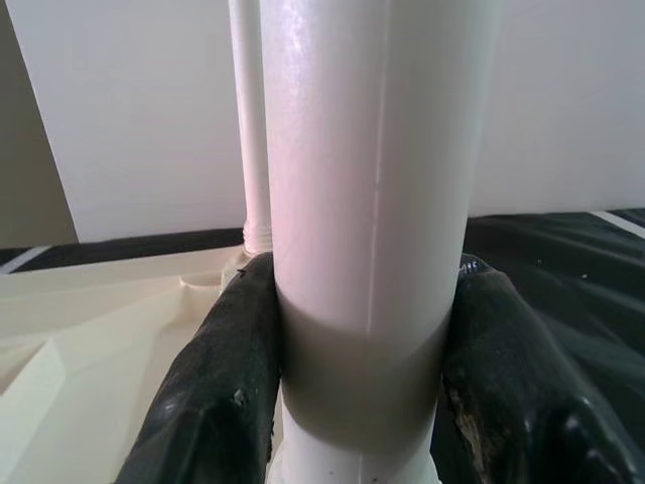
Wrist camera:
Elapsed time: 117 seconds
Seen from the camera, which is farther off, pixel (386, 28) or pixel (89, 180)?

pixel (89, 180)

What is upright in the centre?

A smooth cylinder

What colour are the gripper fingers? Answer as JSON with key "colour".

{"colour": "black"}

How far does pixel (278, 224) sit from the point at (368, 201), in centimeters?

1.9

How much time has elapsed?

117 seconds have elapsed.

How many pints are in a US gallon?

8 pints

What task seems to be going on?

The gripper seems to be grasping or handling a white cylindrical object.

